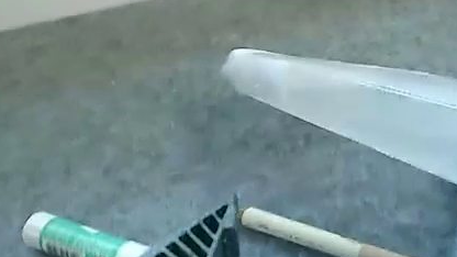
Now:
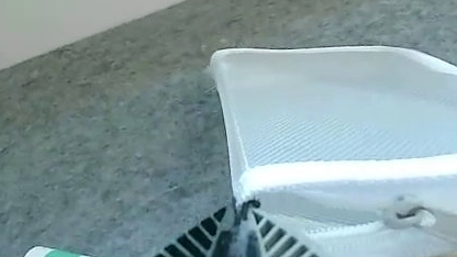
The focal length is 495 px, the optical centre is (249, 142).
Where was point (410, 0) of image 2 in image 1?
[411, 25]
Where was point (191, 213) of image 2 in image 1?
[189, 199]
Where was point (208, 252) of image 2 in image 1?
on the gripper
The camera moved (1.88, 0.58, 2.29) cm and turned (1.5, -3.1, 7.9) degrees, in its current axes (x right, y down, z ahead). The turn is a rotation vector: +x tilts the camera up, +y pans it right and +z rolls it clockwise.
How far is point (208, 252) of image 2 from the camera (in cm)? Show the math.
Same point in image 1: it moves with the camera, so can't triangulate
Depth: about 11.2 cm
